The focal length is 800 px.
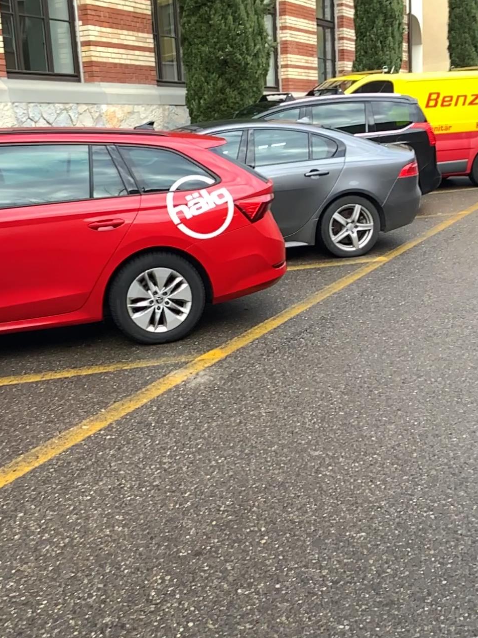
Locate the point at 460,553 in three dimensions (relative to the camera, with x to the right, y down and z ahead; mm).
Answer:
(764, 809, 2769)

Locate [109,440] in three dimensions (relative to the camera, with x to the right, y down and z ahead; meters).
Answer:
(-0.62, 0.58, 3.87)

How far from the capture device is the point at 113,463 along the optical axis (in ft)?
11.9

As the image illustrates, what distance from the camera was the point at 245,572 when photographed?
2733mm

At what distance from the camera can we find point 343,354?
195 inches

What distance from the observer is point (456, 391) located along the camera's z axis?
4243mm

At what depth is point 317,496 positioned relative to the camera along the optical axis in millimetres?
3223

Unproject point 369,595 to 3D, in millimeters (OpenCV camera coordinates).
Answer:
(418, 880, 2572)

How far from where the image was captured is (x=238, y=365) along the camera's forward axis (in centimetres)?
486

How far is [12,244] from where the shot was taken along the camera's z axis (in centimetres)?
498

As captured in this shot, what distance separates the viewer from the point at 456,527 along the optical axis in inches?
116

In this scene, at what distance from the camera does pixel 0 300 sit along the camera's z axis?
502cm
